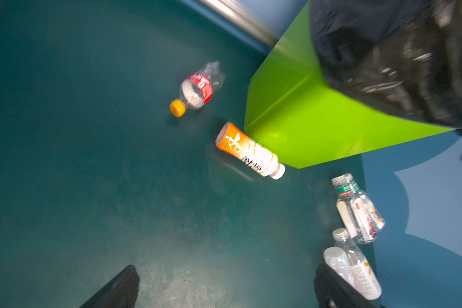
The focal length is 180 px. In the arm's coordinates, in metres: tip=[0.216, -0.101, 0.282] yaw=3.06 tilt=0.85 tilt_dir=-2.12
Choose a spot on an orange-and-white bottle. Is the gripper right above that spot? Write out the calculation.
Orange-and-white bottle: at (249, 151)
Where the gripper would land: (156, 235)
Gap right in the image ≈ 0.173 m
Gap up in the image ≈ 0.162 m
Image right, in the arm's axes = (cos(yaw), sin(yaw)) = (cos(3.06), sin(3.06)) = (-0.997, 0.082)
Image up, in the arm's axes = (-sin(yaw), cos(yaw)) = (-0.082, -0.997)
Move = gap right × image right + gap up × image up = 0.173 × (-0.997, 0.082) + 0.162 × (-0.082, -0.997) = (-0.186, -0.147) m
New position = tip + move = (0.216, -0.101) + (-0.186, -0.147) = (0.030, -0.248) m
Length of the move = √((-0.186)² + (-0.147)²) = 0.237 m
Lined up (within 0.02 m)? 0.237 ≥ 0.02, so no
